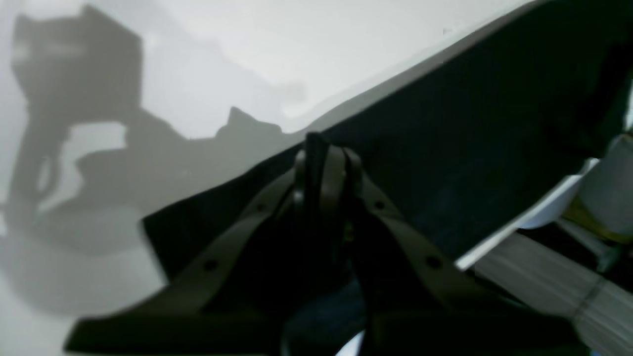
Query: how far between pixel x=274, y=133 and pixel x=283, y=148
Give it in inches.
Result: Approx. 0.4 inches
Query: How distant is pixel x=346, y=94 from pixel x=113, y=41 in inches?
Result: Approx. 4.9 inches
Query: From the camera, how far is pixel x=283, y=148 in inches?
Result: Approx. 6.9 inches
Query: Distance of pixel x=346, y=94 from the lens in inches?
Result: Approx. 7.0 inches
